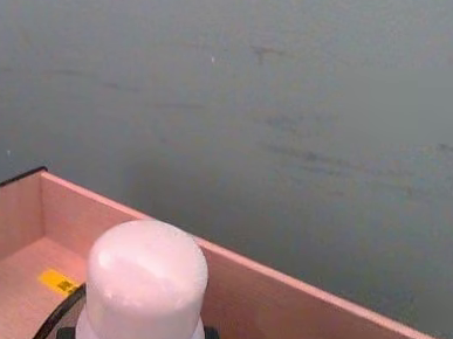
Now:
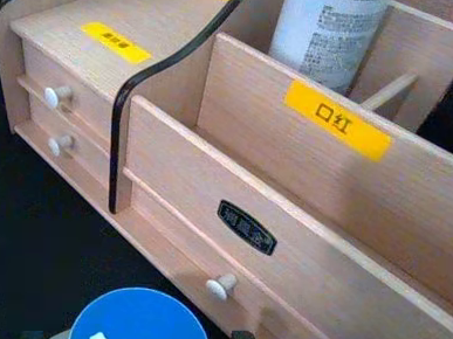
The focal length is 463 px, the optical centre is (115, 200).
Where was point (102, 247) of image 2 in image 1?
out of view
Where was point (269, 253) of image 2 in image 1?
out of view
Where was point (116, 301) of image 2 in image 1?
out of view
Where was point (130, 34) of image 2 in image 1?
out of view
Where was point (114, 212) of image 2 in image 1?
out of view
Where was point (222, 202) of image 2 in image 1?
out of view
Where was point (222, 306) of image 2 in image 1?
out of view
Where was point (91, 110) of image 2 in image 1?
out of view
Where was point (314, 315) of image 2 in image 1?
out of view
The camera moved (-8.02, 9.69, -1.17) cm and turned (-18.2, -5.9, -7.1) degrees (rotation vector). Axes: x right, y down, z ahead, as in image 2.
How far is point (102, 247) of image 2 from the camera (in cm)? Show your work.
In image 1: out of view, so can't triangulate
Estimated depth ≈ 27.0 cm
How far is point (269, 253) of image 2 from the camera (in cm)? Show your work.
In image 1: out of view, so can't triangulate
Estimated depth ≈ 19.2 cm
